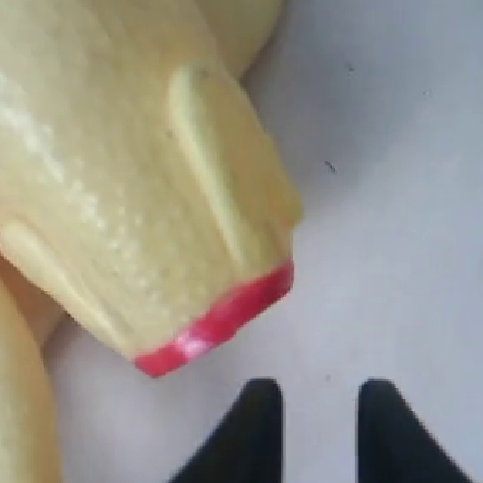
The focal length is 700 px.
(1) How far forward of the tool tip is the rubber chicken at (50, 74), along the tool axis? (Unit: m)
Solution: 0.052 m
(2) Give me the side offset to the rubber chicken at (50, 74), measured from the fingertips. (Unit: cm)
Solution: 5.8 cm to the left
